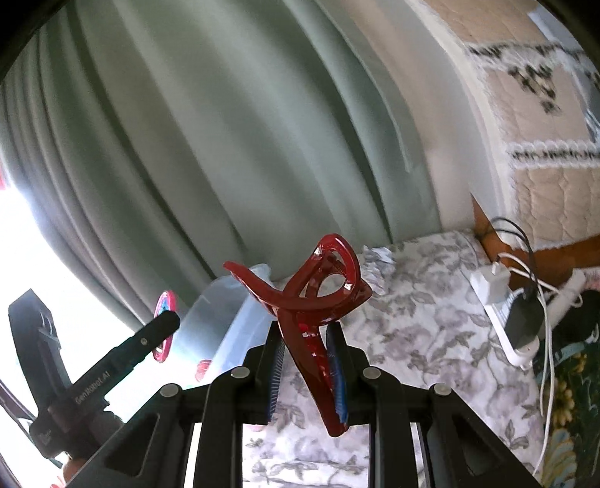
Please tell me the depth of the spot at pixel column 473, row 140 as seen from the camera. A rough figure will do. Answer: 26cm.
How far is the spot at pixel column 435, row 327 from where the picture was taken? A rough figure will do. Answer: 32cm.
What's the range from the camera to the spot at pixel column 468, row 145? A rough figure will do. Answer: 29cm.
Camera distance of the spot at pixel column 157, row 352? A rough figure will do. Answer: 16cm.
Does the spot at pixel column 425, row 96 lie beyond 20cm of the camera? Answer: Yes.
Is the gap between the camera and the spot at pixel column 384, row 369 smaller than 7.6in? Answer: No.
